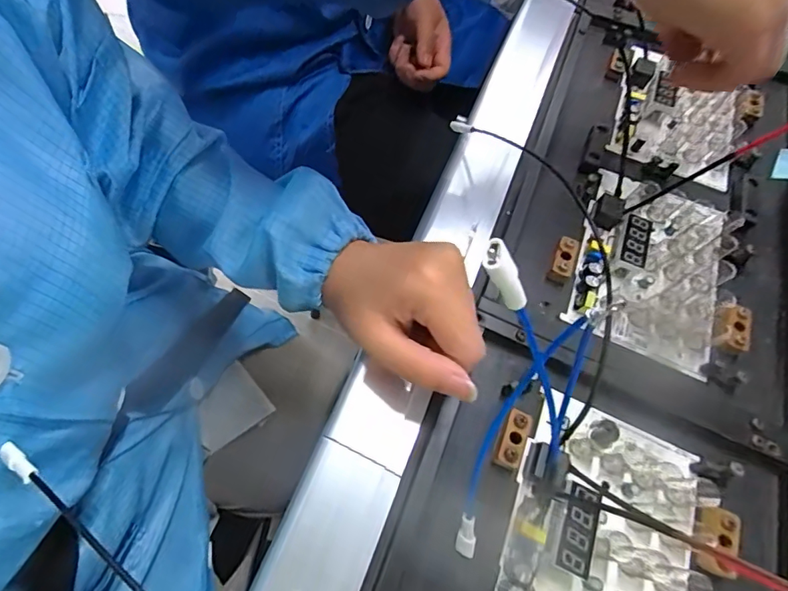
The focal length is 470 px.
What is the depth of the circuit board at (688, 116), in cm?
38.1
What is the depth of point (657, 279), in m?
0.309
